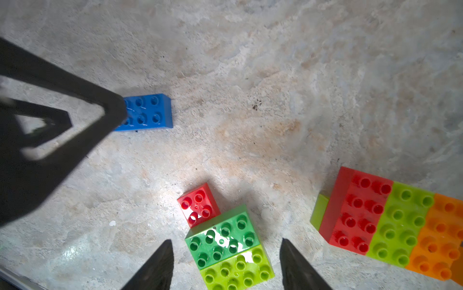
whats the distance gripper tips -> the green brick located at (409, 202)
A. 0.06 m
B. 0.04 m
C. 0.15 m
D. 0.09 m
Answer: C.
How far should you strafe to line up with the separate red brick located at (360, 192)?
A. right 0.11 m
B. left 0.11 m
Answer: A.
Would you say the blue brick located at (148, 109) is less than 0.2 m from the gripper's fingertips?
A. Yes
B. No
Answer: A.
pointing at the lime brick located at (245, 270): required horizontal and vertical move
A. right 0.02 m, up 0.07 m
B. right 0.02 m, down 0.07 m
Answer: B.
